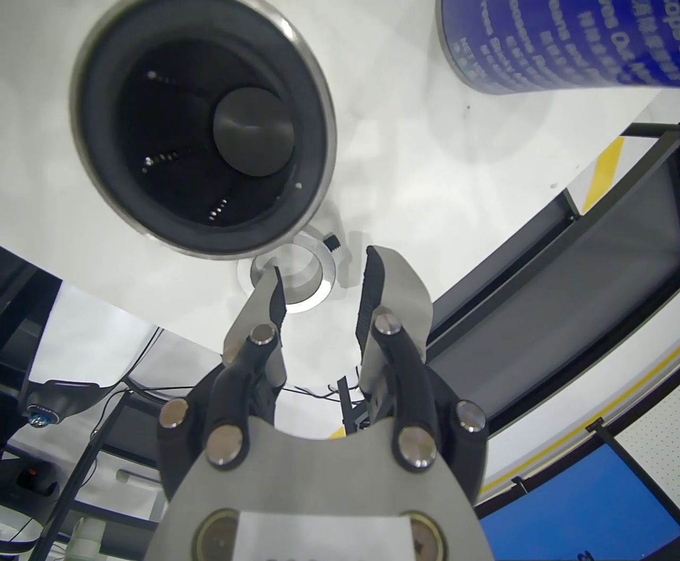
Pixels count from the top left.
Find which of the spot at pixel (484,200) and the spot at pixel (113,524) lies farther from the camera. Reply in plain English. Of the spot at pixel (484,200) and the spot at pixel (113,524), the one farther from the camera is the spot at pixel (113,524).
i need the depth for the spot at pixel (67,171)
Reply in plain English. The estimated depth of the spot at pixel (67,171) from the camera is 107 mm.
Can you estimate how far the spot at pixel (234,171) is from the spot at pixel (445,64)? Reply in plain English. The spot at pixel (234,171) lies at a distance from the spot at pixel (445,64) of about 101 mm.
